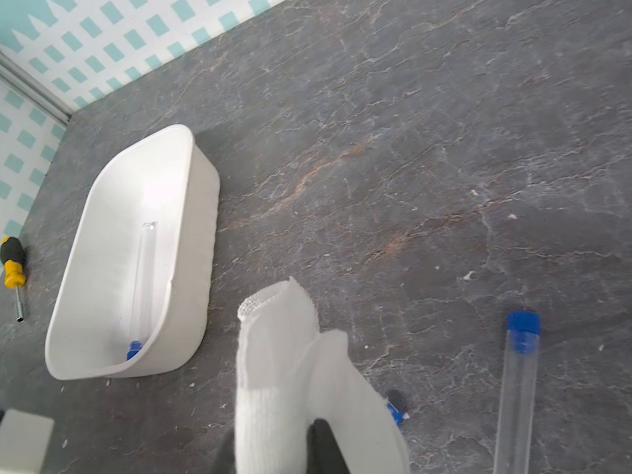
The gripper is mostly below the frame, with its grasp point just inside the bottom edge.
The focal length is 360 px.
Work out how the tool tip must move in its own frame to touch the white wiping cloth at <286, 394>. [millimetres] Use a full sentence.

From the current fingertip position, the white wiping cloth at <286, 394> is reached by moving 2 mm right, 27 mm up and 6 mm back.

distance gripper fingertips→the white tray at <158, 184> in millimetres? Use a full sentence.

Right now, the white tray at <158, 184> is 411 mm from the gripper tips.

